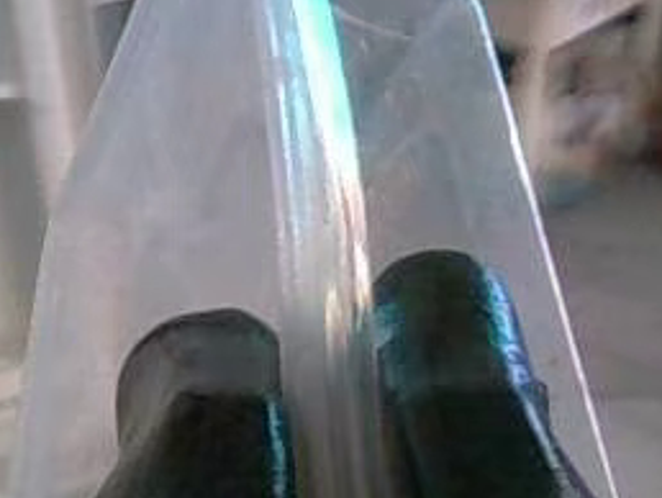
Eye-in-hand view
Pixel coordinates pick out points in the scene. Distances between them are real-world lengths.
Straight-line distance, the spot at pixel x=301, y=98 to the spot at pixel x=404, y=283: 0.9 in.
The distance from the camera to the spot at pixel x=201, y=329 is 3.5 in.
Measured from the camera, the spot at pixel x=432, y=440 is 2.9 in away.
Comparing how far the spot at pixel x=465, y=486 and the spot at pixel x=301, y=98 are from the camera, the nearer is the spot at pixel x=465, y=486.
